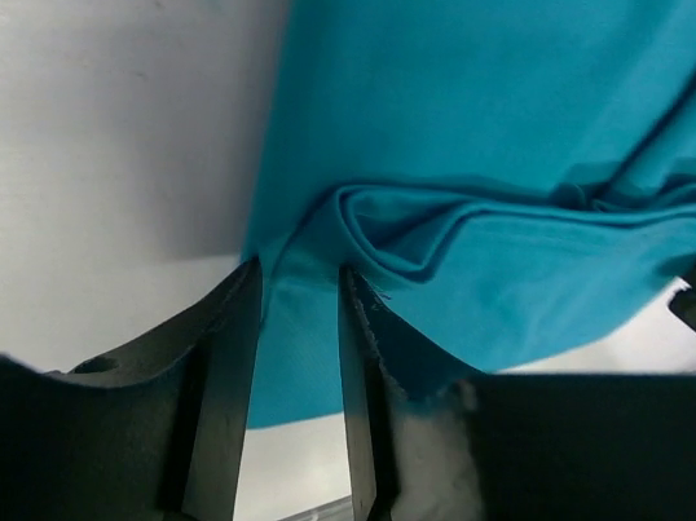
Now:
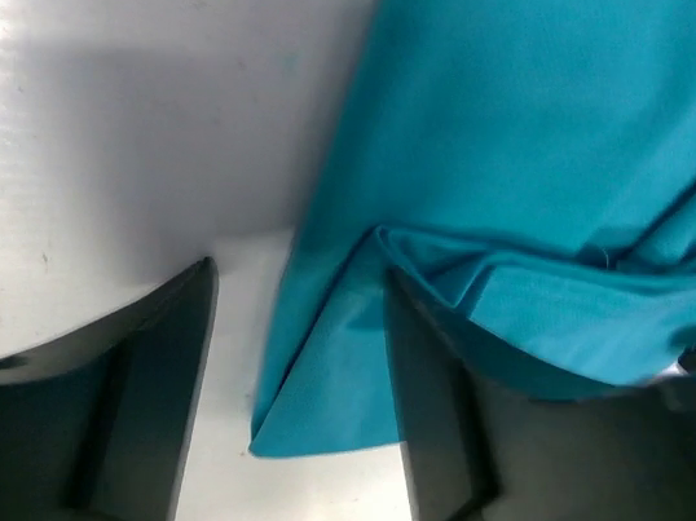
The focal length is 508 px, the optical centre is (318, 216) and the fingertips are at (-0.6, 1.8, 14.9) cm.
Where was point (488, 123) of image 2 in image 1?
[443, 60]
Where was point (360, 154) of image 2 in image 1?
[306, 106]
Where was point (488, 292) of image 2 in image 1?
[460, 244]
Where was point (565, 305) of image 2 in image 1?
[541, 249]
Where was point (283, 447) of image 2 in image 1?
[270, 417]
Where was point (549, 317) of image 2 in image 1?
[525, 262]
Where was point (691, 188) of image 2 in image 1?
[667, 115]
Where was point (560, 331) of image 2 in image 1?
[539, 275]
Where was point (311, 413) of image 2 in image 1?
[290, 382]
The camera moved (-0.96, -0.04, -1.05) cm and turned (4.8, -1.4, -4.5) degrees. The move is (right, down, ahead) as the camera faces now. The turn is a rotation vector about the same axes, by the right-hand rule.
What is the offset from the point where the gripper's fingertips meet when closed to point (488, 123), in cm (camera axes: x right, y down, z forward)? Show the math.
Match in image 1: (443, 60)
Lens distortion: small
Without the rotation = (443, 60) rotated by (-4.8, 1.4, 4.5) degrees = (464, 115)
Parallax in x = 464 - 488 = -24 px
Pixels from centre = 464 - 318 = 146 px
Depth = (focal length * move right - pixels from centre * move ahead) / parallax = (508 * (-0.96) - 146 * (-1.05)) / (-24) = (-487.68 - (-153.3)) / (-24) = -334.38 / (-24) = 13.9 cm
Right of the camera = (x - centre x) * depth / focal length = (488 - 318) * 13.9 / 508 = 4.7 cm
Down from the camera = (y - centre y) * depth / focal length = (123 - 216) * 13.9 / 508 = -2.5 cm
Offset = (right, down, depth) - fingertips = (4.7, -2.5, 13.9) - (-0.6, 1.8, 14.9) = (5.3, -4.3, -1.0) cm
Is that point where the fingertips would close? no
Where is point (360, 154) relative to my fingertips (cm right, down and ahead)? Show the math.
Match in image 1: (306, 106)
Lens distortion: small
Without the rotation = (306, 106) rotated by (-4.8, 1.4, 4.5) degrees = (325, 150)
Parallax in x = 325 - 360 = -35 px
Pixels from centre = 325 - 318 = 7 px
Depth = (focal length * move right - pixels from centre * move ahead) / parallax = (508 * (-0.96) - 7 * (-1.05)) / (-35) = (-487.68 - (-7.35)) / (-35) = -480.33 / (-35) = 13.7 cm
Right of the camera = (x - centre x) * depth / focal length = (360 - 318) * 13.7 / 508 = 1.1 cm
Down from the camera = (y - centre y) * depth / focal length = (154 - 216) * 13.7 / 508 = -1.7 cm
Offset = (right, down, depth) - fingertips = (1.1, -1.7, 13.7) - (-0.6, 1.8, 14.9) = (1.7, -3.5, -1.2) cm
Is that point where the fingertips would close? no
